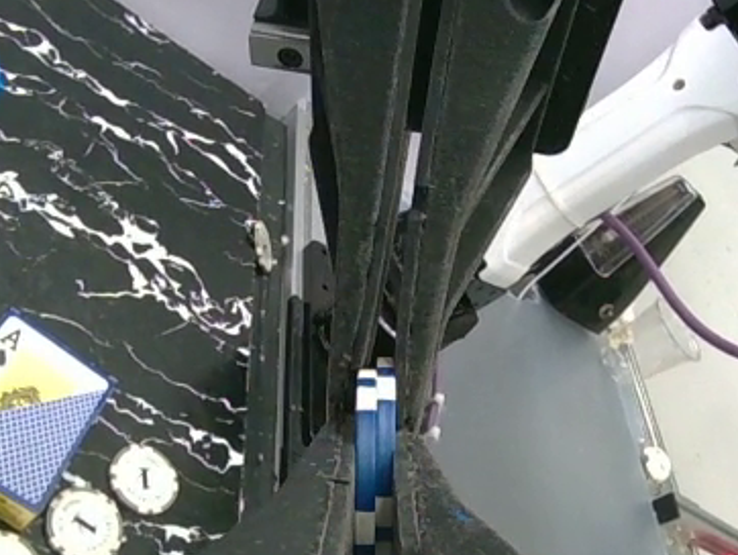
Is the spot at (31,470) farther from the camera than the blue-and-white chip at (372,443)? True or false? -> True.
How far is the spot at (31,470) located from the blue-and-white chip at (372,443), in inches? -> 11.3 in.
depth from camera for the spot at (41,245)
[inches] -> 18.6 in.
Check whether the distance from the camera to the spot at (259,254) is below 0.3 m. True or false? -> False.
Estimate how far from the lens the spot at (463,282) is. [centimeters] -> 16.7 cm.
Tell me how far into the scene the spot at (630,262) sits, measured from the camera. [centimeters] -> 93.9 cm.
